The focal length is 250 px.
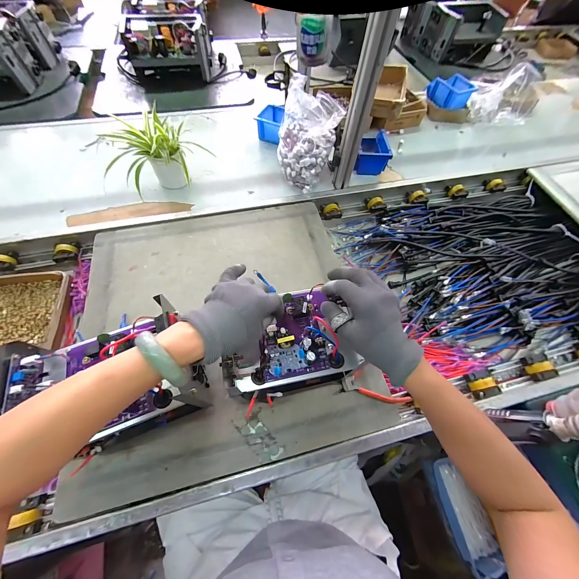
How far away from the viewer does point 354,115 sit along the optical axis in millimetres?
578

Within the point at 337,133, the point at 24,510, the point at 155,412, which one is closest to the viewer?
the point at 155,412

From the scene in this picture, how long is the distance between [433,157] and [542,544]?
3.450ft

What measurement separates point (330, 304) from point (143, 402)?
0.292 m

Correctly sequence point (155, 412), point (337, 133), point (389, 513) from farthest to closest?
1. point (389, 513)
2. point (337, 133)
3. point (155, 412)

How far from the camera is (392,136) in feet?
3.006

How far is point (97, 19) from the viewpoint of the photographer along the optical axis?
1.300m

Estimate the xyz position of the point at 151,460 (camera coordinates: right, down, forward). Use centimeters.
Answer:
(-23.8, 29.5, 42.9)

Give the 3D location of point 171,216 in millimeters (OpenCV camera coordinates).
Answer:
(-324, -199, 684)

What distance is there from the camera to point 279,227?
68.8cm

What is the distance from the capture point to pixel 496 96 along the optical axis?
88.2cm

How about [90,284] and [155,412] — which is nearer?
[155,412]

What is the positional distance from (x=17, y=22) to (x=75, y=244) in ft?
3.087

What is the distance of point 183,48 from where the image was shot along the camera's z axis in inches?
37.63

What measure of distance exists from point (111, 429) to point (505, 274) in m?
0.901

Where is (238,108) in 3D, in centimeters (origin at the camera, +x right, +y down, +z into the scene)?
(-19.8, -70.4, 97.3)

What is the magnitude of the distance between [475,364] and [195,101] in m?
1.249

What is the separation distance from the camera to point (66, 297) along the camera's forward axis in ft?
2.027

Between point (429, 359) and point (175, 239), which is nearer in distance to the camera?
point (429, 359)

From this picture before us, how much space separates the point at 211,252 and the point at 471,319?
0.669 metres

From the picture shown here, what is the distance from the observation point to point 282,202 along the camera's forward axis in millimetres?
726

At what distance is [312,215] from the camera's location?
0.715m
